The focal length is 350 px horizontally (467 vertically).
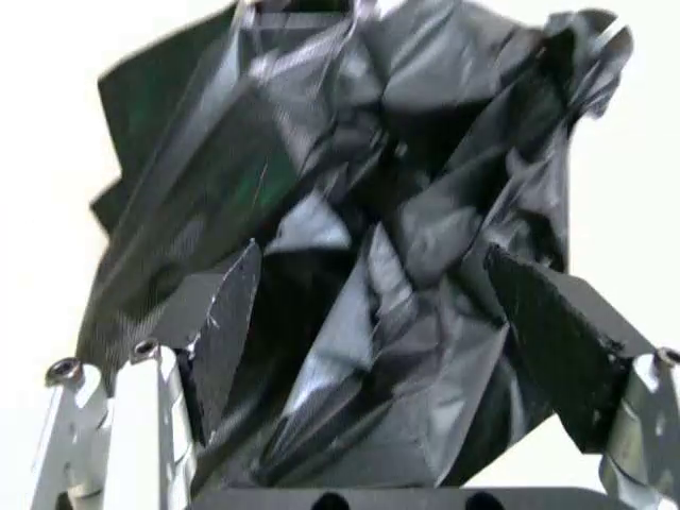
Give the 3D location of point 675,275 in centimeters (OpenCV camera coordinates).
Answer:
(26.8, 1.1, 26.8)

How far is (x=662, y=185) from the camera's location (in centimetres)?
27.8

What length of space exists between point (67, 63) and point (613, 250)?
1.923ft

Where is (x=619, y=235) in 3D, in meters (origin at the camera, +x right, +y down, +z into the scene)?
(0.233, -0.013, 0.278)

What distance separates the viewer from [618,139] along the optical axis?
288 millimetres

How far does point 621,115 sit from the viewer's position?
0.955 feet

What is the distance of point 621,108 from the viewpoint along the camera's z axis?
0.957 ft

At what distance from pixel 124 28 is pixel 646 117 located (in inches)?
21.10

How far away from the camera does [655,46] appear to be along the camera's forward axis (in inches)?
11.57

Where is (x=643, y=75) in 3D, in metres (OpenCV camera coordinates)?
(0.265, -0.116, 0.292)

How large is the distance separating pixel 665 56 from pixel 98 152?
553 mm

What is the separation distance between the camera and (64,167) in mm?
379

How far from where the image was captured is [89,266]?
13.86 inches

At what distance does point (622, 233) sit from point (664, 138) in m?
0.071

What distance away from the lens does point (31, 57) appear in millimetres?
416

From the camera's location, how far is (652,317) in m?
0.266
